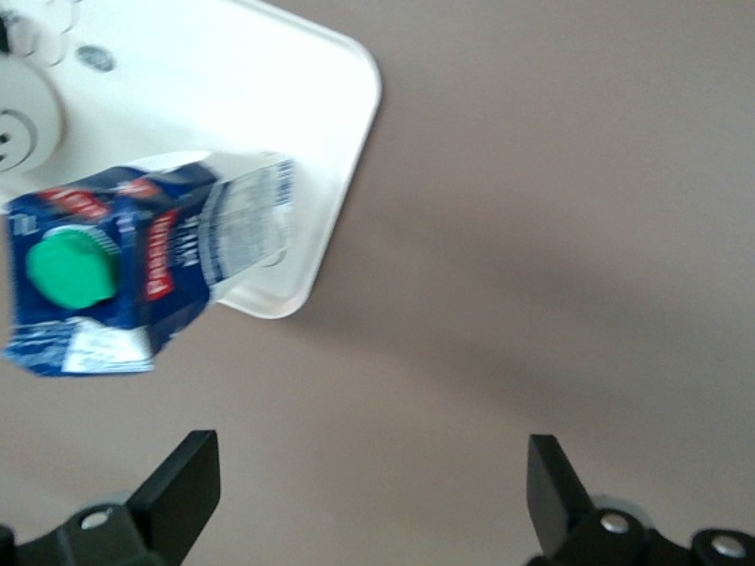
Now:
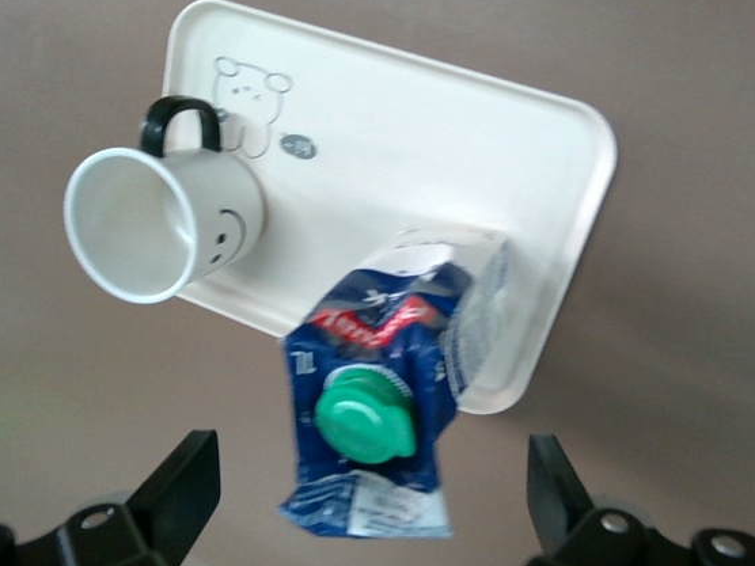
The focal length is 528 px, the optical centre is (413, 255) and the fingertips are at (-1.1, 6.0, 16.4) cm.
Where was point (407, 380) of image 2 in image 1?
[115, 241]
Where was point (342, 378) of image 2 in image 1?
[52, 235]
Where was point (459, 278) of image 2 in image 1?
[199, 174]
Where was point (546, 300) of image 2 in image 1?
[324, 217]
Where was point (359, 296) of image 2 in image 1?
[107, 185]
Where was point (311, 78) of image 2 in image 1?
out of view
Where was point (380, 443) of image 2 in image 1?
[78, 286]
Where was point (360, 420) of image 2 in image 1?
[59, 266]
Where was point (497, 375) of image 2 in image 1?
[286, 283]
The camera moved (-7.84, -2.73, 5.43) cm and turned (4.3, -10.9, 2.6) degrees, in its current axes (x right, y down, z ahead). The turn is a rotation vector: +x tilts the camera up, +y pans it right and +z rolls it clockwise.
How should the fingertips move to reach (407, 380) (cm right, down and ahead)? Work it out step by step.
Match in image 1: (115, 241)
Lens distortion: small
Corrected for the turn = (115, 241) rotated by (-4.3, 10.9, -2.6) degrees = (236, 291)
Parallax in x = 236 − 407 = -171 px
Pixels from centre = 236 − 413 = -177 px
Depth = (focal length × move right − pixels from centre × move ahead) ÷ parallax = (528 × (-7.84) − (-177) × 5.43) ÷ (-171) = (-4139.52 − (-961.11)) ÷ (-171) = -3178.41 ÷ (-171) = 18.6 cm
Right of the camera = (x − centre x) × depth ÷ focal length = (407 − 413) × 18.6 ÷ 528 = -0.2 cm
Down from the camera = (y − centre y) × depth ÷ focal length = (380 − 255) × 18.6 ÷ 528 = 4.4 cm
From the fingertips = (right, down, depth) − fingertips = (-0.2, 4.4, 18.6) − (-1.1, 6.0, 16.4) = (0.9, -1.6, 2.2) cm
Would closing now pinch that exact spot? no
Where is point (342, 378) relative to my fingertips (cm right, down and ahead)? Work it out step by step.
Match in image 1: (52, 235)
Lens distortion: small
Corrected for the turn = (52, 235) rotated by (-4.3, 10.9, -2.6) degrees = (184, 287)
Parallax in x = 184 − 342 = -158 px
Pixels from centre = 184 − 413 = -229 px
Depth = (focal length × move right − pixels from centre × move ahead) ÷ parallax = (528 × (-7.84) − (-229) × 5.43) ÷ (-158) = (-4139.52 − (-1243.47)) ÷ (-158) = -2896.05 ÷ (-158) = 18.3 cm
Right of the camera = (x − centre x) × depth ÷ focal length = (342 − 413) × 18.3 ÷ 528 = -2.5 cm
Down from the camera = (y − centre y) × depth ÷ focal length = (378 − 255) × 18.3 ÷ 528 = 4.3 cm
From the fingertips = (right, down, depth) − fingertips = (-2.5, 4.3, 18.3) − (-1.1, 6.0, 16.4) = (-1.4, -1.7, 1.9) cm
Would closing now pinch that exact spot? no
